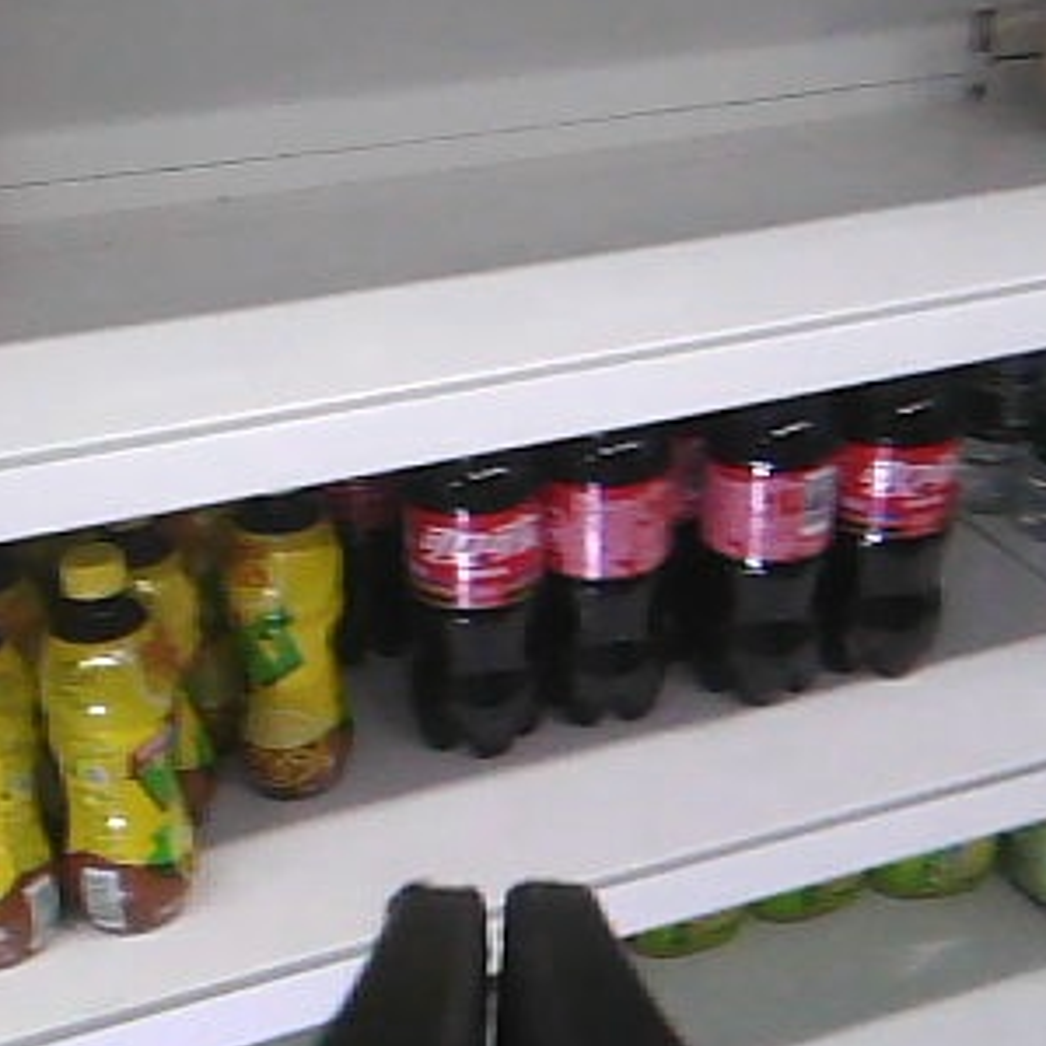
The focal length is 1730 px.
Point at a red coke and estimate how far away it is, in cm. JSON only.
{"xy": [897, 425], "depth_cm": 99.5}
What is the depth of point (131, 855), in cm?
85.6
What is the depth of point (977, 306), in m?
0.83
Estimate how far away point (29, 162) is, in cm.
98.2
